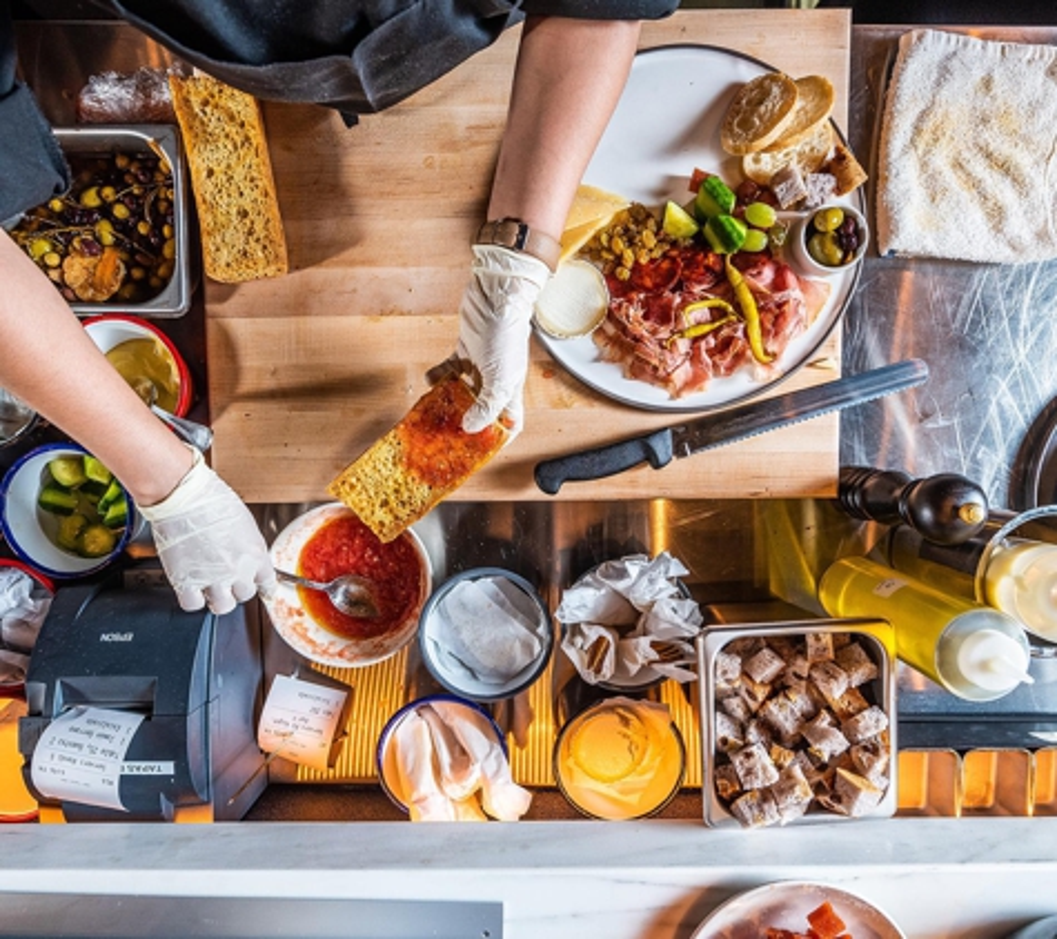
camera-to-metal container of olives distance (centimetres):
102
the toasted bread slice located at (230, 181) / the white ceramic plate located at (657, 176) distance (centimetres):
35
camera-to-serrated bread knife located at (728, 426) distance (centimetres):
100
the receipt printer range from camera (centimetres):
98
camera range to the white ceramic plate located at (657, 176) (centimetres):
101
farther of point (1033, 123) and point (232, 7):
point (1033, 123)
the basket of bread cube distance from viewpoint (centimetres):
96
